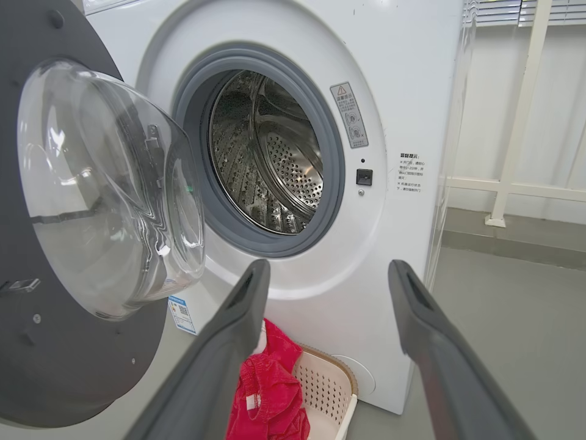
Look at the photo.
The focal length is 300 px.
the white railing at (527, 91) camera depth (metres): 1.055
far object the spot at (564, 92) vs the spot at (455, 354): spot at (564, 92)
the spot at (245, 134) distance from lens (metres): 0.945
depth at the spot at (585, 201) (metres): 1.079
distance from camera to the spot at (414, 309) (metres): 0.080
the spot at (508, 319) distance from viewpoint (metres): 0.828
